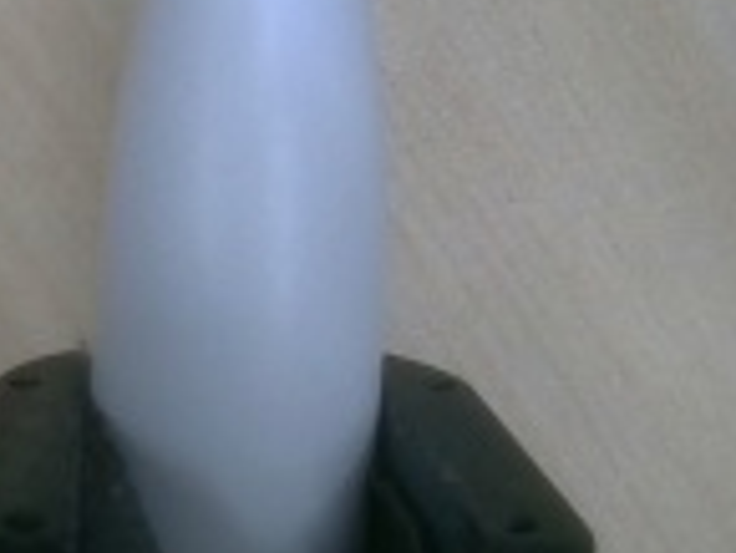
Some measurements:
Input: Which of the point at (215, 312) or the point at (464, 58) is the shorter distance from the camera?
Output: point at (215, 312)
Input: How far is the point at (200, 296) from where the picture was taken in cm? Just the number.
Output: 8.1
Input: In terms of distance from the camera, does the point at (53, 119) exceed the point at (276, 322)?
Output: Yes.
